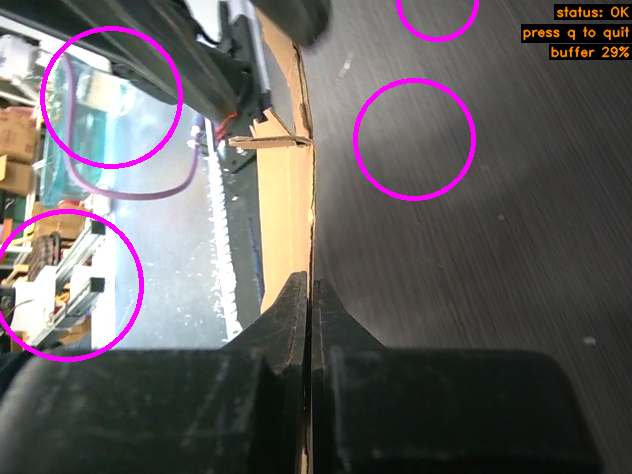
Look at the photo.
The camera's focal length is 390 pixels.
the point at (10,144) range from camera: 346.4 centimetres.
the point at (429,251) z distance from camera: 26.4 centimetres.
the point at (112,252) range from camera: 71.5 centimetres.
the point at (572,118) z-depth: 21.2 centimetres.
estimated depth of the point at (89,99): 72.1 centimetres.
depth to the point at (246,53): 45.0 centimetres.
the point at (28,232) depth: 272.7 centimetres.
